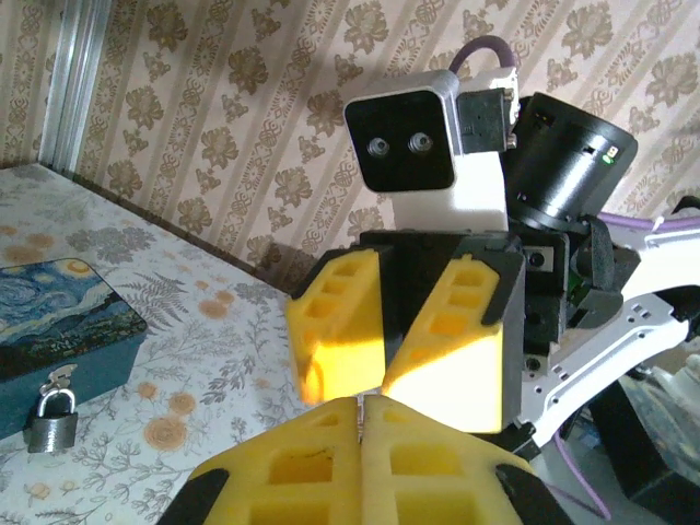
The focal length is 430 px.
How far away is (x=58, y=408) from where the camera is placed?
0.359m

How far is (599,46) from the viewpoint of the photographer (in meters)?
0.596

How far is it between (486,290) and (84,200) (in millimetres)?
740

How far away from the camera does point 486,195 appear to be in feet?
0.575

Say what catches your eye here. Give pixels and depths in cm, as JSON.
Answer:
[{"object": "padlock", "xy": [51, 421], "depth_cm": 34.8}, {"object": "blue painted tin", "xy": [65, 329], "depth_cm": 37.2}]

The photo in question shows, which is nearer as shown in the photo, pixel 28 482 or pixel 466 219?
pixel 466 219

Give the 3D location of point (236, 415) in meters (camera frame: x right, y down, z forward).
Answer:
(-0.131, 0.171, 0.476)

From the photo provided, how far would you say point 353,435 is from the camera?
73mm

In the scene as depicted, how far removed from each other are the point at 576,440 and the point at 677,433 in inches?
6.65

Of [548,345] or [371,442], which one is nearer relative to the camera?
[371,442]

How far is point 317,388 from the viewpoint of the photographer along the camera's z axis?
0.431 ft

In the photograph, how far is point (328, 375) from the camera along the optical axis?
0.137 m

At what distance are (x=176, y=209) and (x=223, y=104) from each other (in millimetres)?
212

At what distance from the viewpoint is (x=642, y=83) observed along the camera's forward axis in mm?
605

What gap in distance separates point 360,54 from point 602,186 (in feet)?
1.657

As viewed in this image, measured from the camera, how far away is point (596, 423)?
79.5 cm

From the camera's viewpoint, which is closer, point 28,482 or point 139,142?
point 28,482

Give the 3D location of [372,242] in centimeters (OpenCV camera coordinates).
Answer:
(0.8, -0.9, 19.4)
